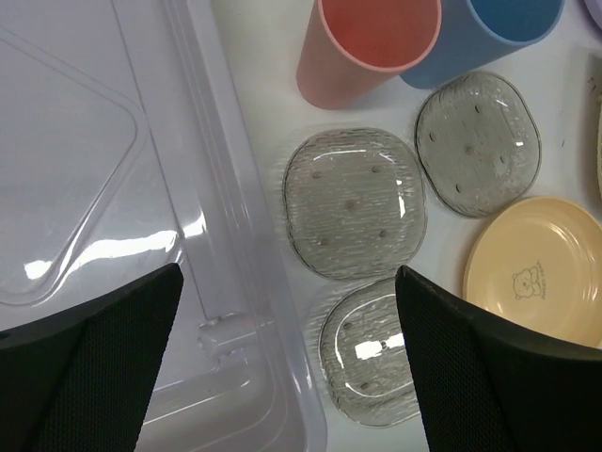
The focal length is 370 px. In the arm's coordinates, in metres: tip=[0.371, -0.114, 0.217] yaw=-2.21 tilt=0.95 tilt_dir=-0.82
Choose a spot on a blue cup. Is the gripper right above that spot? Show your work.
Blue cup: at (482, 30)
Where the gripper would land: (257, 261)
Gap right in the image ~ 0.154 m
Gap up in the image ~ 0.163 m
Image right, in the arm's axes = (cos(yaw), sin(yaw)) = (cos(-2.21), sin(-2.21)) = (-0.597, -0.803)
Image up, in the arm's axes = (-sin(yaw), cos(yaw)) = (0.803, -0.597)
Move = gap right * image right + gap up * image up = 0.154 * (-0.597, -0.803) + 0.163 * (0.803, -0.597) = (0.039, -0.221) m
Goal = tip + move = (0.371, -0.114) + (0.039, -0.221) = (0.410, -0.335) m
Length of the move = sqrt(0.039**2 + (-0.221)**2) = 0.224 m
Lined up (within 0.02 m)? 0.224 >= 0.02, so no
